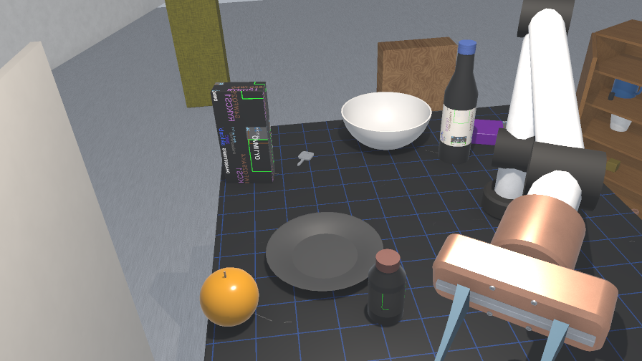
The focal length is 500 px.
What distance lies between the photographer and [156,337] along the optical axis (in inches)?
65.15

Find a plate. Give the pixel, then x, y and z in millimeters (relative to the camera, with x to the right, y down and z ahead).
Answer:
(323, 251), at (4, 109, 781)

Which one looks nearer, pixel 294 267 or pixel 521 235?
pixel 521 235

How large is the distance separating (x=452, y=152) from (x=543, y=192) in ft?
1.563

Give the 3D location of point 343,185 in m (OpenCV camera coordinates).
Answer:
(0.042, 0.009, 0.934)

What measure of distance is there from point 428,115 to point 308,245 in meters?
0.404

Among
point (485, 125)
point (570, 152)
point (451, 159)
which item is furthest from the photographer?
point (485, 125)

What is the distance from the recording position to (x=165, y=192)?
7.717ft

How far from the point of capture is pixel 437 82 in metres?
2.831

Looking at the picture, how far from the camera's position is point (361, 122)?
43.06 inches

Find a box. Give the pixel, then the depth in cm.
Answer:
[243, 131], 89.0 cm

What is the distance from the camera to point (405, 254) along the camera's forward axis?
2.534 ft

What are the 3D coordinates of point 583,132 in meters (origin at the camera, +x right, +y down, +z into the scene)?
(1.093, -0.201, 2.099)

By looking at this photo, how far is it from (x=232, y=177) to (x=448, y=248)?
22.29 inches

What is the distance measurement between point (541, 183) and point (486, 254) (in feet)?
0.376

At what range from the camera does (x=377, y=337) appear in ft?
2.123

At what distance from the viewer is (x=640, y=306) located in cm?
67.1

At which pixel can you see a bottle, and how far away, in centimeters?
(386, 289), 62.5 centimeters

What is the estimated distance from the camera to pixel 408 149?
1032mm

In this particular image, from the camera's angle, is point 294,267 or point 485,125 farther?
point 485,125
